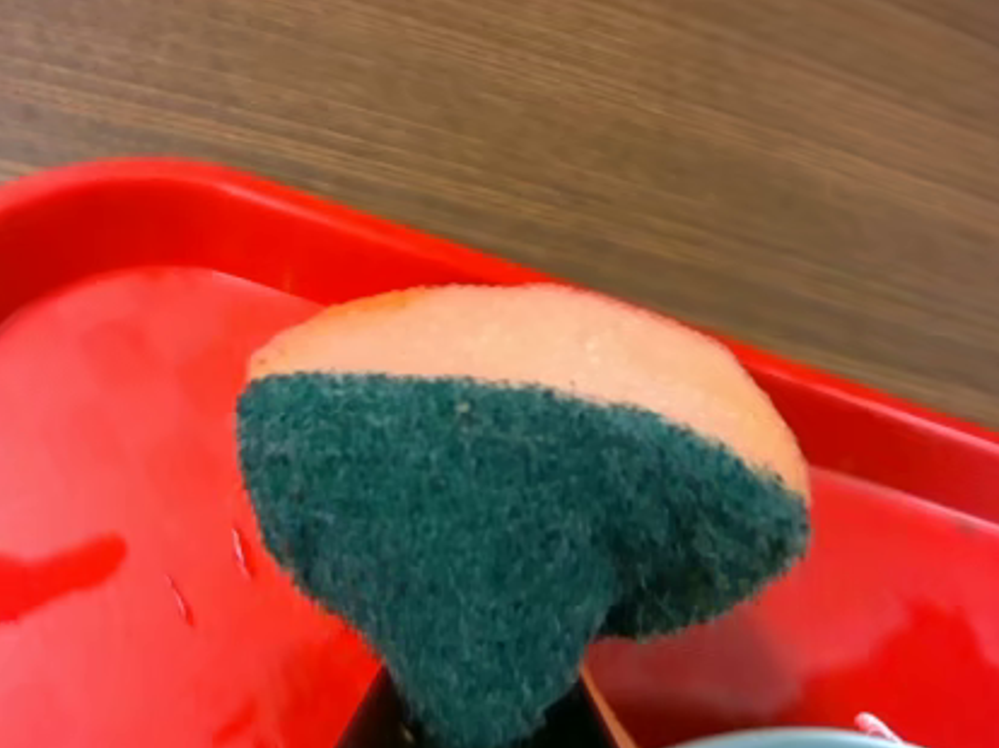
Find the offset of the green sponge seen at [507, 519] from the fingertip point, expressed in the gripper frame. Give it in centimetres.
0.3 centimeters right / 3.2 centimeters up / 1.4 centimeters back

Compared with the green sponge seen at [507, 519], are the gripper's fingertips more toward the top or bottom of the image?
bottom

